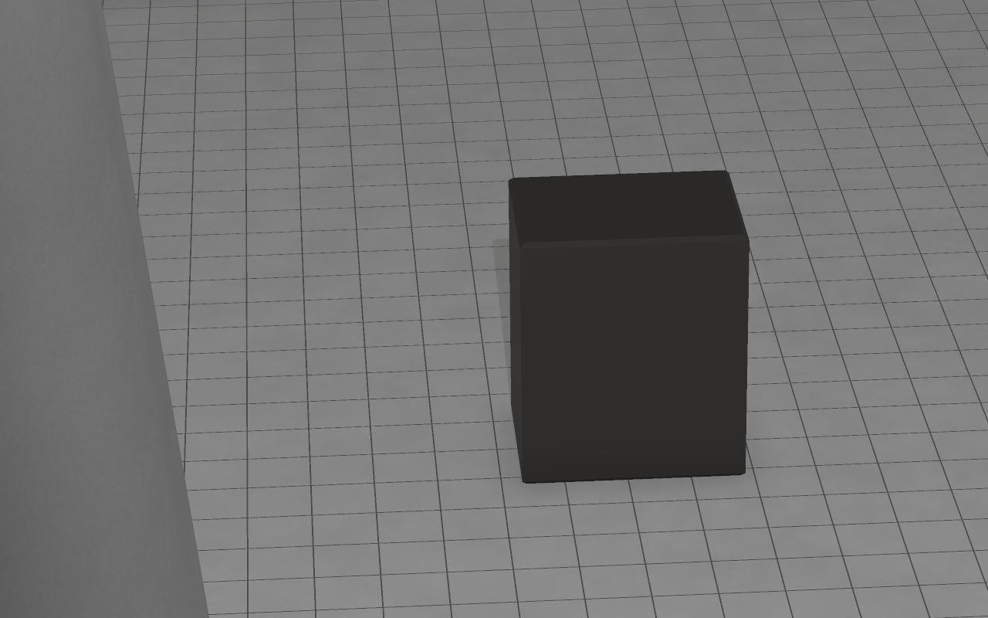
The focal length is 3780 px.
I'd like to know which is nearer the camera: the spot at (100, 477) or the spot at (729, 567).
spot at (100, 477)
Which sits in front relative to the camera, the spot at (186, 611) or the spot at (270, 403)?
spot at (186, 611)
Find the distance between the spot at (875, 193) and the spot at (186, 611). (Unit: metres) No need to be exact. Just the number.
3.2
